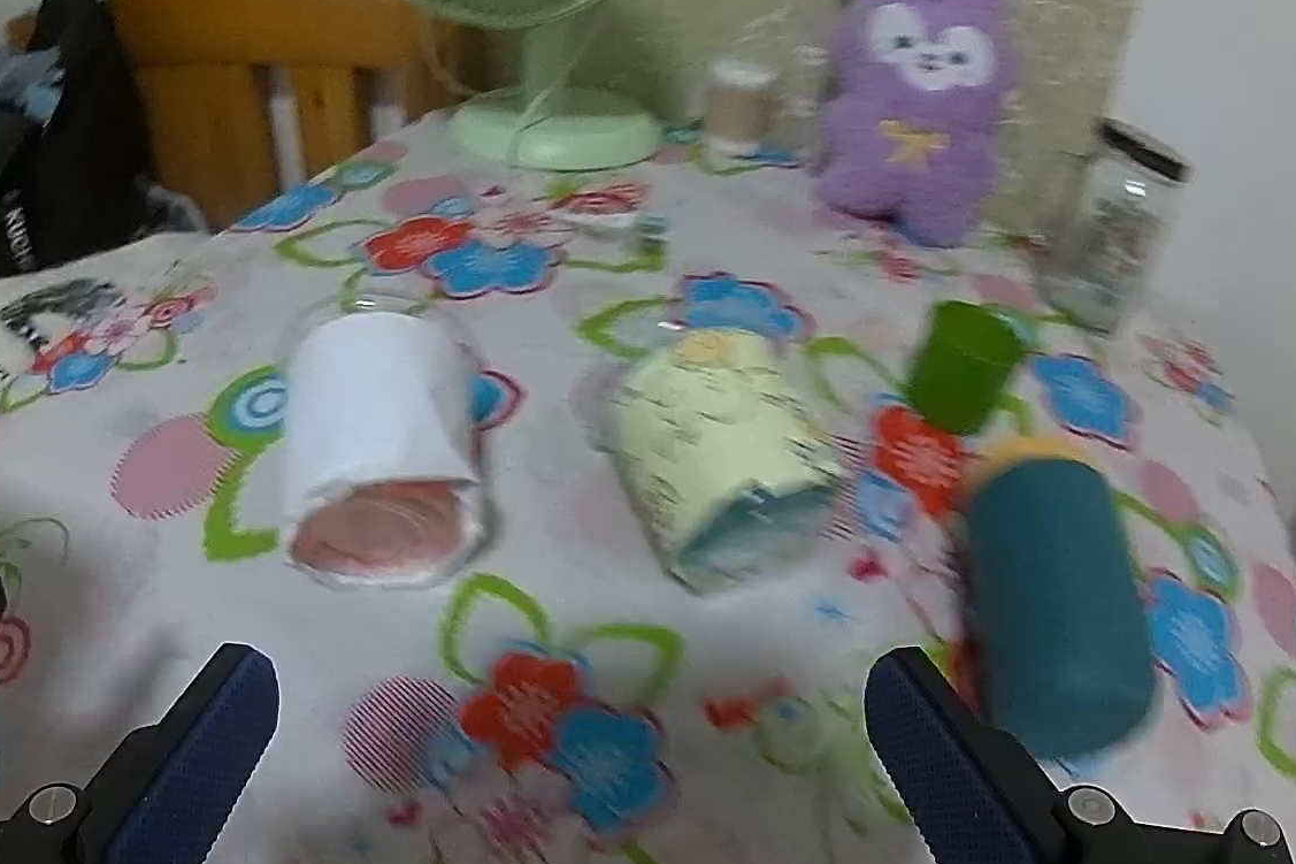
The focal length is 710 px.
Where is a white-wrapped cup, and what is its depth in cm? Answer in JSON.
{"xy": [386, 449], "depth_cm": 19.3}
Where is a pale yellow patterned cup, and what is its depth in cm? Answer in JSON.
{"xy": [720, 460], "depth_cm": 20.1}
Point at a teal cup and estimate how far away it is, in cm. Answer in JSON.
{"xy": [1053, 604], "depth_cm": 17.7}
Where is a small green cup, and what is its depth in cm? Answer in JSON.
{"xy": [961, 362], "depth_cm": 28.3}
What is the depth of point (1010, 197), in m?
0.48
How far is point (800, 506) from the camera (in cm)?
21.0
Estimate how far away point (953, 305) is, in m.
0.30
